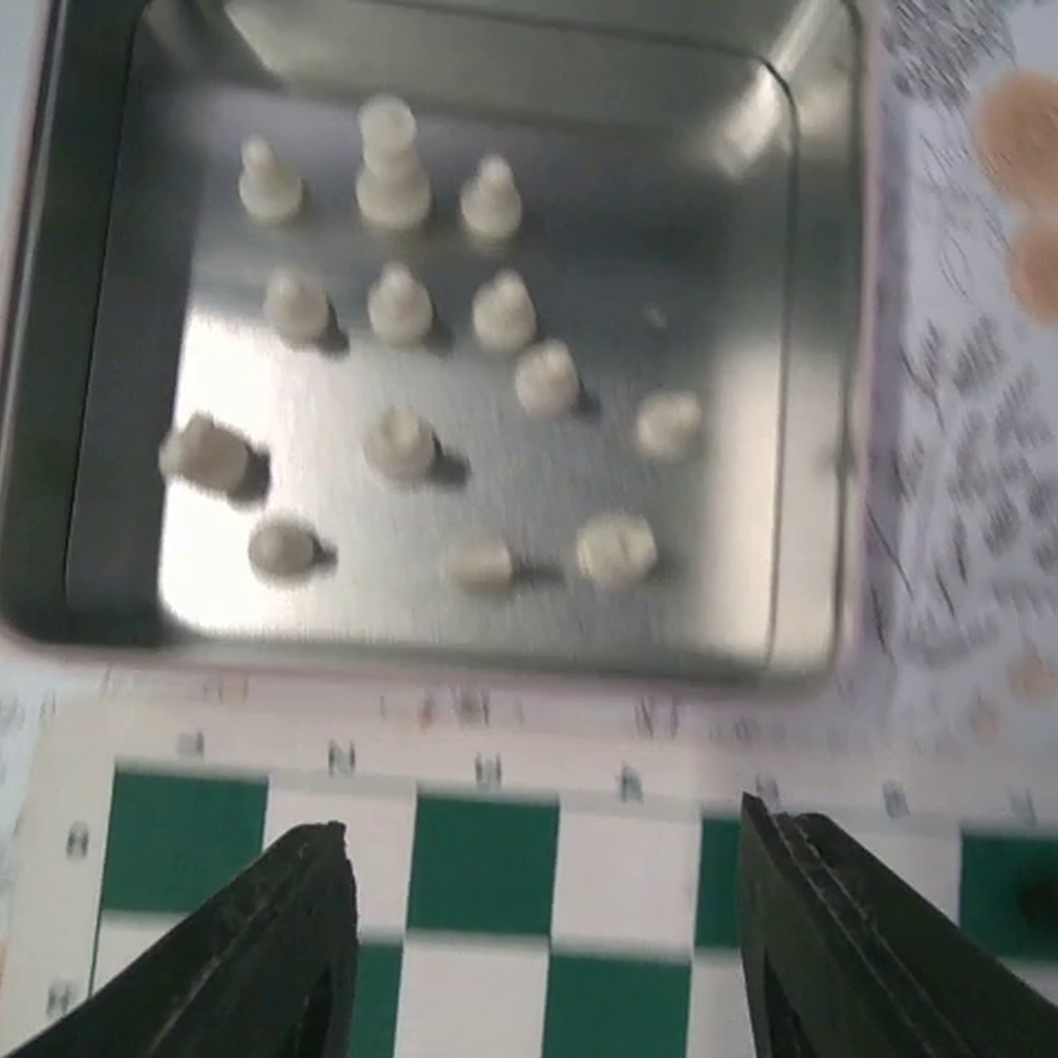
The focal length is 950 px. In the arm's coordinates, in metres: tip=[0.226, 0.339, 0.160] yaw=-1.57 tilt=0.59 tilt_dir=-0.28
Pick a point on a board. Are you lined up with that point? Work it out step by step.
Board: at (173, 838)
Where the gripper would land: (471, 742)
Error right in the picture ≈ -0.074 m
Error up in the picture ≈ -0.022 m
Picture right, in the arm's axes = (cos(yaw), sin(yaw)) = (cos(-1.57), sin(-1.57)) = (0.001, -1.000)
Picture up, in the arm's axes = (-sin(yaw), cos(yaw)) = (1.000, 0.001)
Move = error right × picture right + error up × picture up = -0.074 × (0.001, -1.000) + (-0.022) × (1.000, 0.001) = (-0.022, 0.074) m
Target = tip + move = (0.226, 0.339) + (-0.022, 0.074) = (0.204, 0.413) m
Length of the move = √((-0.022)² + 0.074²) = 0.077 m
Lined up (within 0.02 m)? 0.077 ≥ 0.02, so no
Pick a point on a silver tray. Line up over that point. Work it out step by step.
Silver tray: at (84, 331)
Where the gripper would land: (471, 742)
Error right in the picture ≈ -0.096 m
Error up in the picture ≈ 0.102 m
Picture right, in the arm's axes = (cos(yaw), sin(yaw)) = (cos(-1.57), sin(-1.57)) = (0.001, -1.000)
Picture up, in the arm's axes = (-sin(yaw), cos(yaw)) = (1.000, 0.001)
Move = error right × picture right + error up × picture up = -0.096 × (0.001, -1.000) + 0.102 × (1.000, 0.001) = (0.102, 0.096) m
Target = tip + move = (0.226, 0.339) + (0.102, 0.096) = (0.328, 0.435) m
Length of the move = √(0.102² + 0.096²) = 0.140 m
Lined up before moving (within 0.02 m)? 0.140 ≥ 0.02, so no
